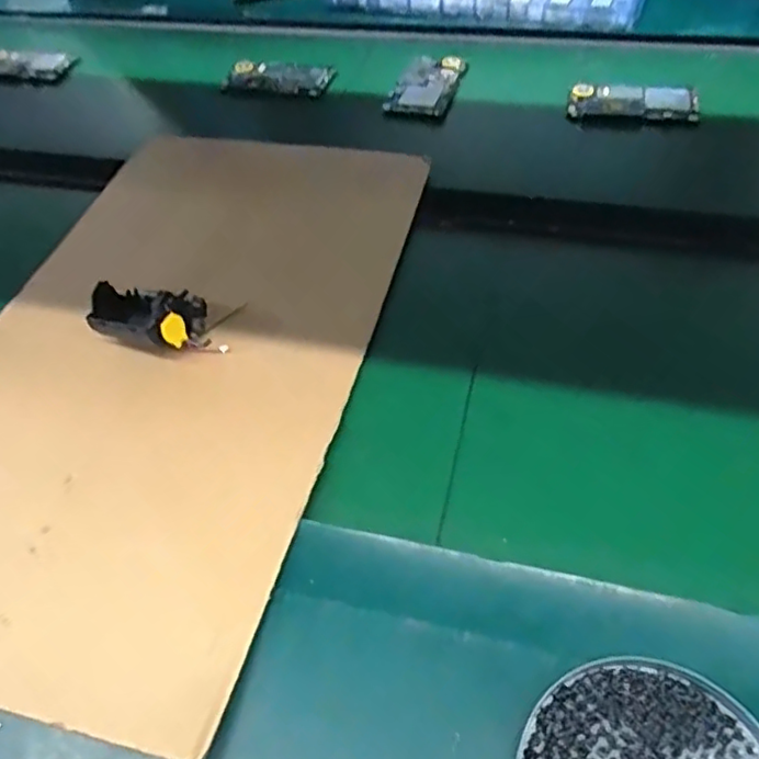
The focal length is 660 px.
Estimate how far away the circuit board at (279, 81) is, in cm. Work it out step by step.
Endpoints: (228, 74), (331, 82)
Physical size ≈ 11.8 cm
Size in the image = √((331 - 228)² + (82 - 74)²) = 103 px
Distance from the camera = focal length × physical size / size in the image = 660 × 11.8 / 103 = 75.6 cm
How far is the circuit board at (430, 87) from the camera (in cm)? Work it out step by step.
Endpoints: (384, 111), (467, 64)
Physical size ≈ 10.4 cm
Size in the image = √((467 - 384)² + (111 - 64)²) = 95 px
Distance from the camera = focal length × physical size / size in the image = 660 × 10.4 / 95 = 72.3 cm
